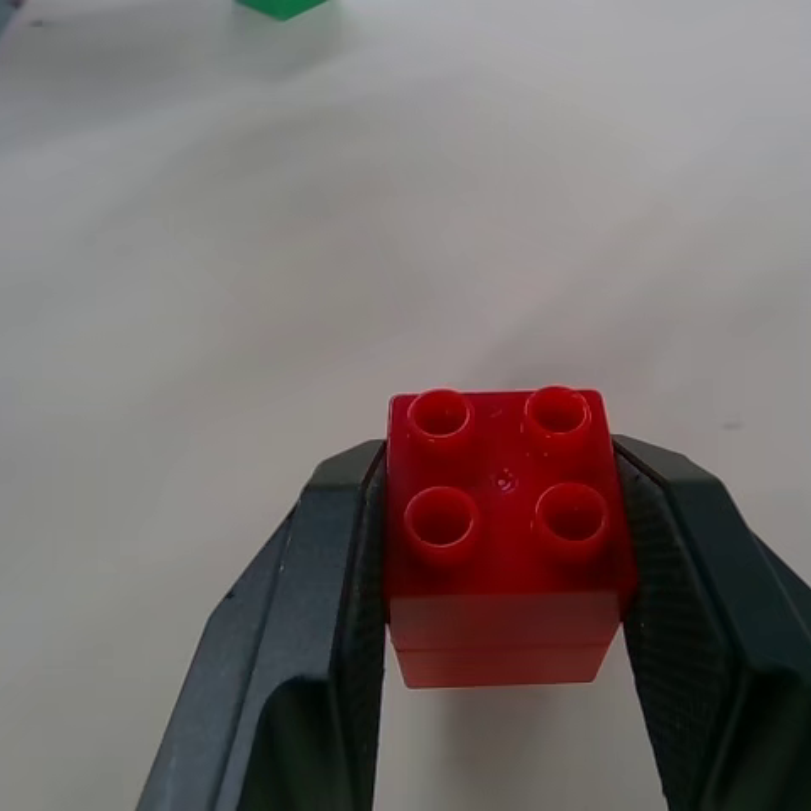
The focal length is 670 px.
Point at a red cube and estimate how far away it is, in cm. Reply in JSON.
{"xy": [506, 534], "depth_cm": 8.1}
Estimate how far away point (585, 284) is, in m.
0.18
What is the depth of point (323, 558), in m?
0.07
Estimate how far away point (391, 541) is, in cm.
8.1
